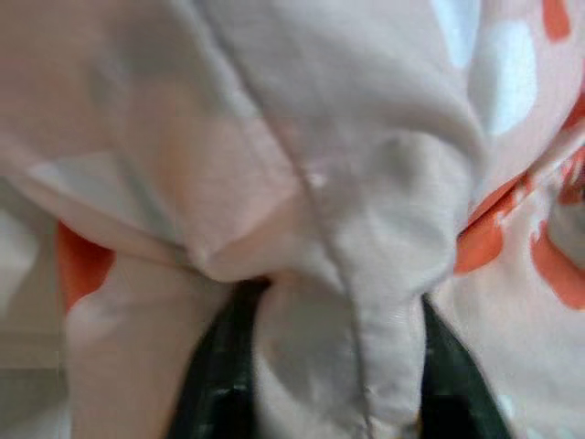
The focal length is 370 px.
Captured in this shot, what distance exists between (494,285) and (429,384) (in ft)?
0.173

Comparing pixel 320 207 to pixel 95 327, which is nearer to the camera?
pixel 320 207

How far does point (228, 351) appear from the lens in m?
0.070

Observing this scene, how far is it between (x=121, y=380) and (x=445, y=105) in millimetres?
99

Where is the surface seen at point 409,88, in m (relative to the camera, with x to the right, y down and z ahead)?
(0.020, -0.023, 0.066)

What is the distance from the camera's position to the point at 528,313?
106mm

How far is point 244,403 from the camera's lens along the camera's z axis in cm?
7.0

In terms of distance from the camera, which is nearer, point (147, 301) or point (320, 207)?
point (320, 207)

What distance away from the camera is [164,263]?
0.292ft

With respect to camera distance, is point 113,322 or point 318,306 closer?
point 318,306

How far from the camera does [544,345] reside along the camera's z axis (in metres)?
0.102

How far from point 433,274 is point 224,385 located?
4.3 cm

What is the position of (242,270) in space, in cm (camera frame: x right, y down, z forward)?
(-1.1, 1.0, 7.5)

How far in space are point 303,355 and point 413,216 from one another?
0.111 ft

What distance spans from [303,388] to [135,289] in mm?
52

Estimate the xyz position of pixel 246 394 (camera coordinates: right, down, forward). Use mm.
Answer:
(-10, 34, 71)

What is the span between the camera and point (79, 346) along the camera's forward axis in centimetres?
10.0

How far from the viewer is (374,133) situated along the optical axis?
2.65 inches

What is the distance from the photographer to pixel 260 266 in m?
0.070

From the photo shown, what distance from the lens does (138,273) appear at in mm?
95

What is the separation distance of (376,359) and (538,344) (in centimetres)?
6.5
